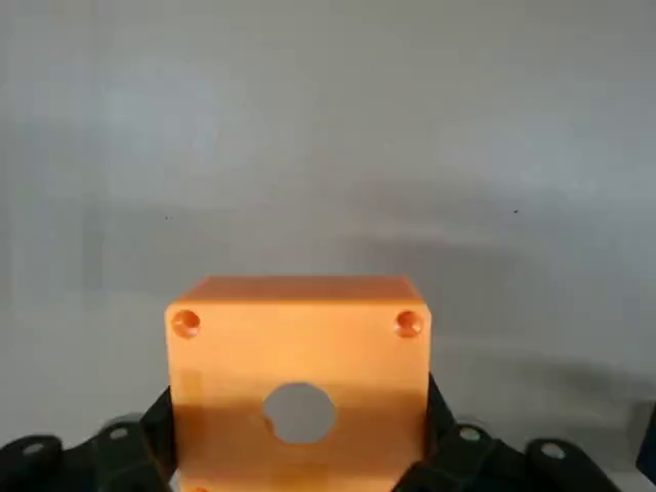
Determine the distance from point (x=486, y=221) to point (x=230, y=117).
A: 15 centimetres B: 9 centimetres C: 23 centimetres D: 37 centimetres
C
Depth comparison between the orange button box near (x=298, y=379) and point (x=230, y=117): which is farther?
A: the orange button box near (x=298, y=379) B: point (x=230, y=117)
B
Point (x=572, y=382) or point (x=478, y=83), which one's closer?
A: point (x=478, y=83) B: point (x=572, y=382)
A
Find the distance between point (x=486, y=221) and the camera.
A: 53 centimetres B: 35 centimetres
B
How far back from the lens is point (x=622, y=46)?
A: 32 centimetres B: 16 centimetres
A
